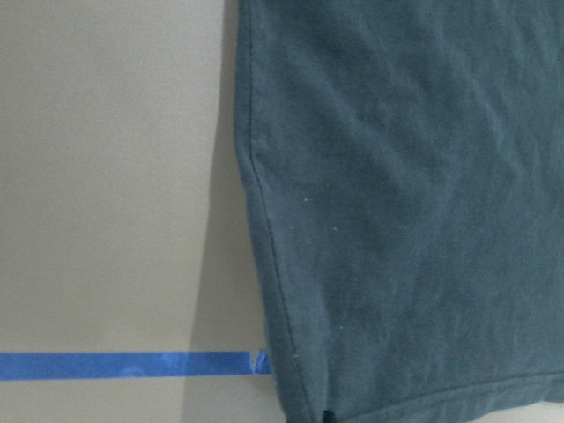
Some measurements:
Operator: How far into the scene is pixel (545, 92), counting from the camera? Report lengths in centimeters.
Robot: 21.3 cm.
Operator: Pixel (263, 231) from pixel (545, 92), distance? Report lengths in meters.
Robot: 0.169 m.
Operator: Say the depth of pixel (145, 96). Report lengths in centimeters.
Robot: 14.9 cm.
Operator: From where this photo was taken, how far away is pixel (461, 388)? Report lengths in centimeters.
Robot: 21.5 cm.
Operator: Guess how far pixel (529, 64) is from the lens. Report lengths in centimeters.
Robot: 20.9 cm.
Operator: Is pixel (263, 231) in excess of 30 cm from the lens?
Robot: No.
